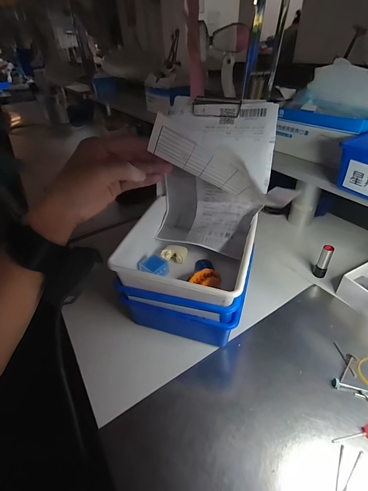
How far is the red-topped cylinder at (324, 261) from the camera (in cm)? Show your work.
Edges: (330, 245), (316, 277)
Actual size ≈ 5.7 cm
Apparent size = √((330 − 316)² + (277 − 245)²) = 35 px
Focal length ≈ 260 px
Depth = focal length × actual size / apparent size = 260 × 5.7 / 35 = 42.3 cm
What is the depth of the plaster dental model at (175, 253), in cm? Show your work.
Edges: (162, 250), (186, 256)
Actual size ≈ 3.8 cm
Apparent size = √((186 − 162)² + (256 − 250)²) = 25 px
Depth = focal length × actual size / apparent size = 260 × 3.8 / 25 = 39.5 cm
